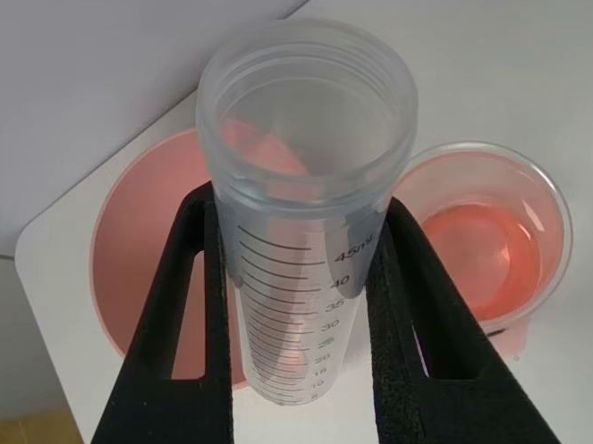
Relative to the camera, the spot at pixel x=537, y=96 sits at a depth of 35 cm.
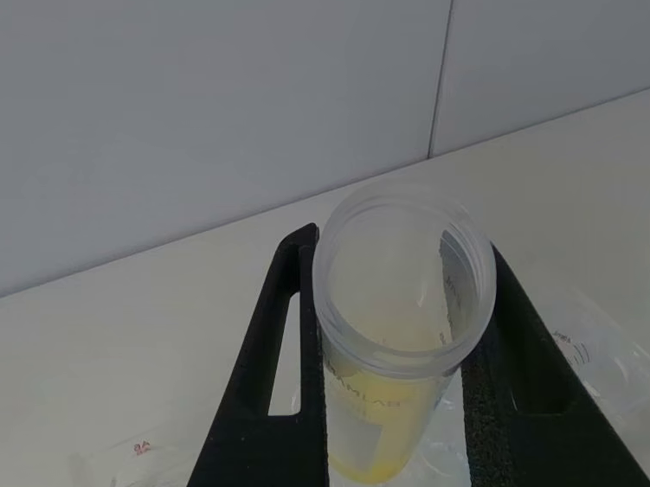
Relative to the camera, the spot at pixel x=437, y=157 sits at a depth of 47 cm.
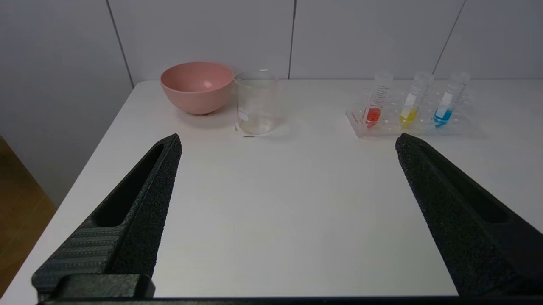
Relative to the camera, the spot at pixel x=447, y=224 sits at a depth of 8 cm.
